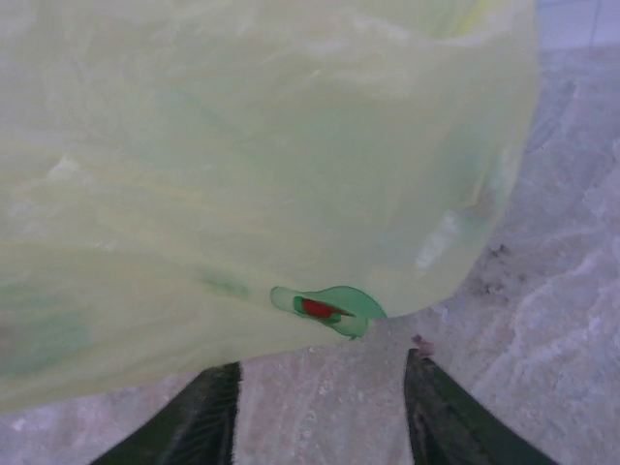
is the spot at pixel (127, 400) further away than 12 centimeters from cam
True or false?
True

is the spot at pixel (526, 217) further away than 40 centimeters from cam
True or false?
False

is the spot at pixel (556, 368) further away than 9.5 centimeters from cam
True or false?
True

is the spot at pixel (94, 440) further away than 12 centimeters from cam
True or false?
True

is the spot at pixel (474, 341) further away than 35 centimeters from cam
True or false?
False

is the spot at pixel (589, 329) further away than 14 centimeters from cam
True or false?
True

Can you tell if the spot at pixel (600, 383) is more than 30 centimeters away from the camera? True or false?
False

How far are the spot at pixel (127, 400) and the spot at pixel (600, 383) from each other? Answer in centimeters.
28.8

